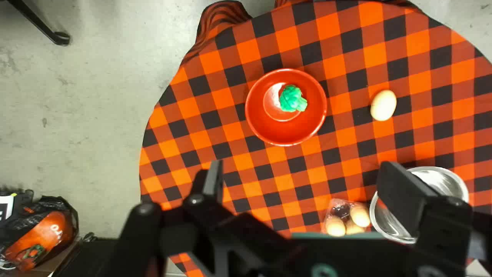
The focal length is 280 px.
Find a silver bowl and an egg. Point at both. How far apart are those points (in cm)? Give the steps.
Silver bowl: at (439, 178), depth ≈ 61.8 cm
Egg: at (383, 106), depth ≈ 59.4 cm
Gap in the image plane ≈ 20.6 cm
Depth gap = 61.8 − 59.4 = 2.4 cm
Straight-line distance = √(gap in the image plane² + depth gap²) = √(20.6² + 2.4²) = 20.7 cm
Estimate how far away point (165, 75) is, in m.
1.445
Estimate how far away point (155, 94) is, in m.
1.487
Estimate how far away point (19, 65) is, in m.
1.492
